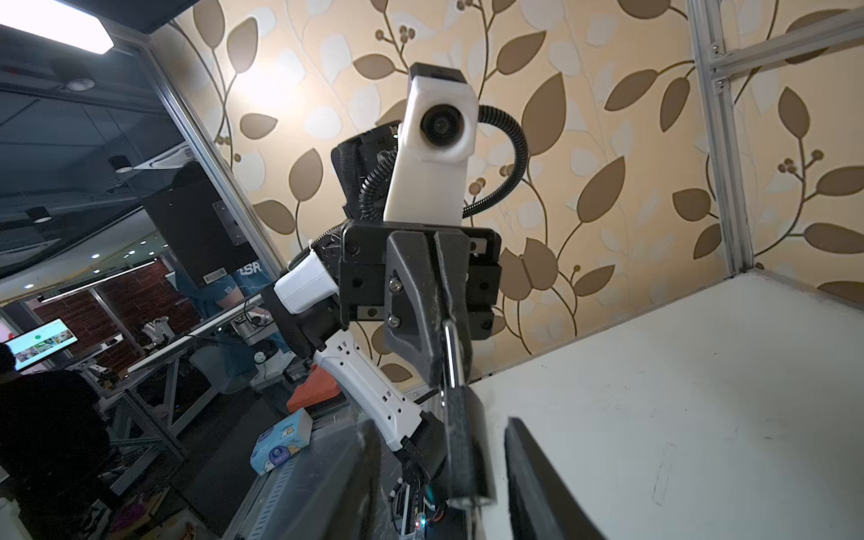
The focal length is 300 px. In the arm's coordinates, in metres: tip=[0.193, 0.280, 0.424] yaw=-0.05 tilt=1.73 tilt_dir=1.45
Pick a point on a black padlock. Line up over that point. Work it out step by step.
Black padlock: pixel (462, 443)
Spot straight below the gripper: (439, 435)
Error right in the image ≈ 0.007 m
Error up in the image ≈ -0.006 m
Image right, in the arm's axes = (cos(yaw), sin(yaw)) = (cos(-0.05), sin(-0.05)) = (0.999, -0.050)
Image up, in the arm's axes = (-sin(yaw), cos(yaw)) = (0.050, 0.999)
Move = error right * image right + error up * image up = 0.007 * (0.999, -0.050) + (-0.006) * (0.050, 0.999) = (0.007, -0.006) m
Goal = tip + move = (0.193, 0.280) + (0.007, -0.006) = (0.200, 0.274) m
Distance to move = sqrt(0.007^2 + (-0.006)^2) = 0.009 m
Lined up already (within 0.02 m)? 0.009 < 0.02, so yes
